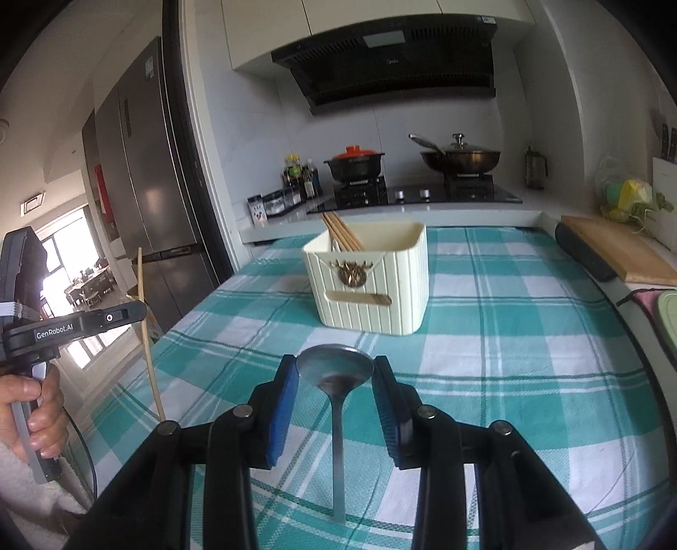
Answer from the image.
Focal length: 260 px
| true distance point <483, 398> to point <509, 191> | 91.5 centimeters |
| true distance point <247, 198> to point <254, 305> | 58.4 centimeters |
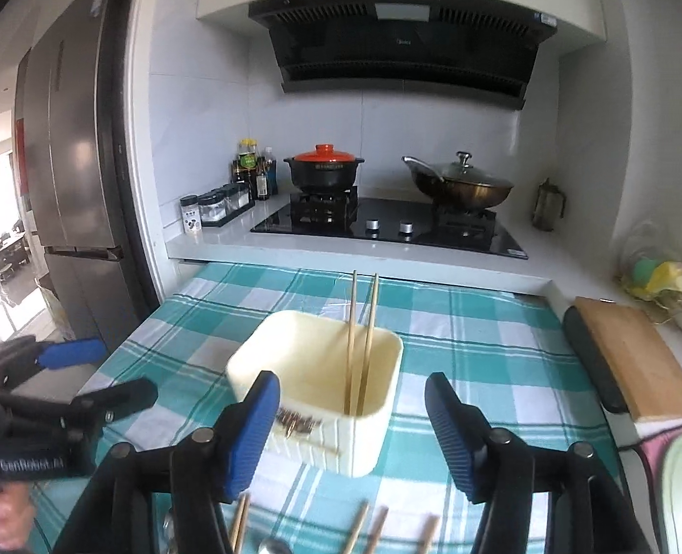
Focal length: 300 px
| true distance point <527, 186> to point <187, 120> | 125.2 centimeters |
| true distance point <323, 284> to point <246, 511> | 49.0 centimeters |
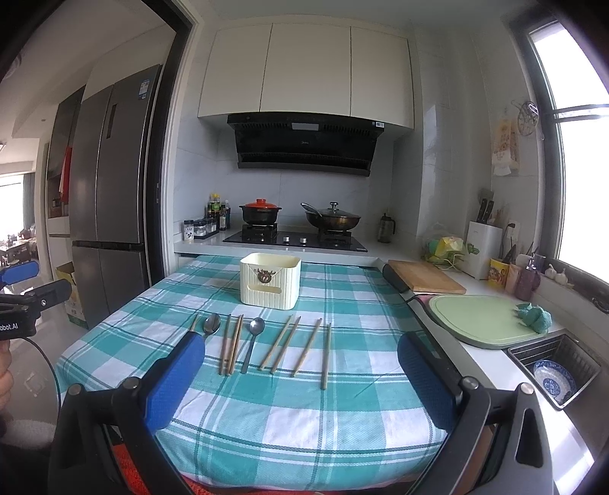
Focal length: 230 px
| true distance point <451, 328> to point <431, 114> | 114.4 centimeters |
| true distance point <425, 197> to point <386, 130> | 51.4 centimeters |
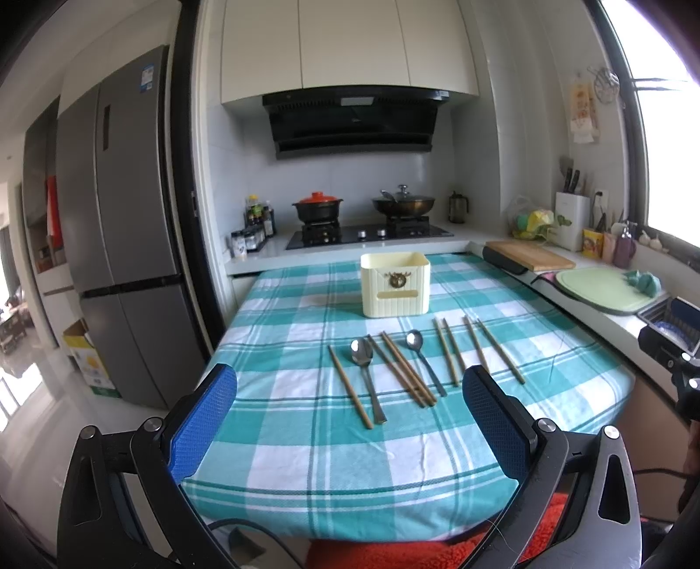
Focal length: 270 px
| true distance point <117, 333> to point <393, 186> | 177.5 centimeters |
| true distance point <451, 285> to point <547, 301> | 31.1 centimeters |
